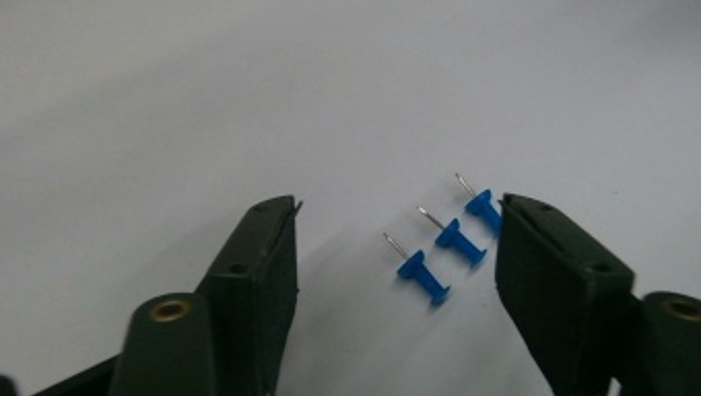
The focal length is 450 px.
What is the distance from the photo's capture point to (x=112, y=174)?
131 mm

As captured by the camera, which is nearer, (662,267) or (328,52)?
(662,267)

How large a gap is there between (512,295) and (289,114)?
9.1 centimetres

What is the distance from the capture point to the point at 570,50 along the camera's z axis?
0.176m

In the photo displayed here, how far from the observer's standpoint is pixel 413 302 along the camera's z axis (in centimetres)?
11.9

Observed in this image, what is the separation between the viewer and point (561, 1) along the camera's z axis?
192 millimetres

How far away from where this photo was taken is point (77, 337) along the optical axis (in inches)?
4.22

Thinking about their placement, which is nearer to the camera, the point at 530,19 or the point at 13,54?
the point at 13,54

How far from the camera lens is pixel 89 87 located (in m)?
0.147

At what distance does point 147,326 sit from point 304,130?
0.303 feet

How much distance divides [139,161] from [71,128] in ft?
0.083

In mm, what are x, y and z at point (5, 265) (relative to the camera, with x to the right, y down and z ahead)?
(-89, 17, 115)

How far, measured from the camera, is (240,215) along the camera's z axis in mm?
128

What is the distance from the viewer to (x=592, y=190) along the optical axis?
143 mm

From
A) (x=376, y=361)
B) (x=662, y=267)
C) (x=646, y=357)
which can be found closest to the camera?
(x=646, y=357)

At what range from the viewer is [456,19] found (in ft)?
0.591

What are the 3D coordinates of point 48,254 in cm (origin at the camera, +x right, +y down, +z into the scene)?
(-7.9, 1.5, 11.7)

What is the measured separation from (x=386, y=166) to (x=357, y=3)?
7.9cm

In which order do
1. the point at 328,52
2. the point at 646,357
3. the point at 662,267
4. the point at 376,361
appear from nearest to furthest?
the point at 646,357, the point at 376,361, the point at 662,267, the point at 328,52

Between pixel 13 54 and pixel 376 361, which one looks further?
pixel 13 54

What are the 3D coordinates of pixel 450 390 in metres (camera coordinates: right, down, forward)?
(0.024, 0.047, 0.108)

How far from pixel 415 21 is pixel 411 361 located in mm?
129
